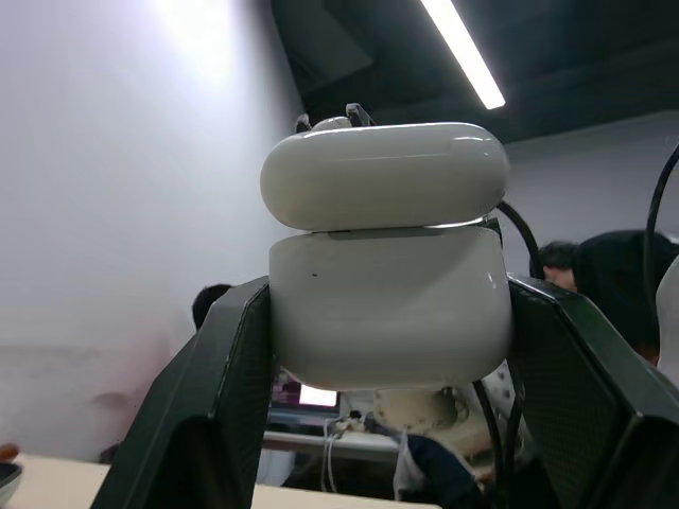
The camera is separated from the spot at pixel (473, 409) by 0.259 m.
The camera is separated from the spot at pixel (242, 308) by 0.080 m.
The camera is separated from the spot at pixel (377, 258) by 0.088 m.
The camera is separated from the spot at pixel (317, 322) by 0.087 m.
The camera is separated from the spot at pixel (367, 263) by 0.088 m.
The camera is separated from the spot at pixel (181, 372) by 0.064 m.
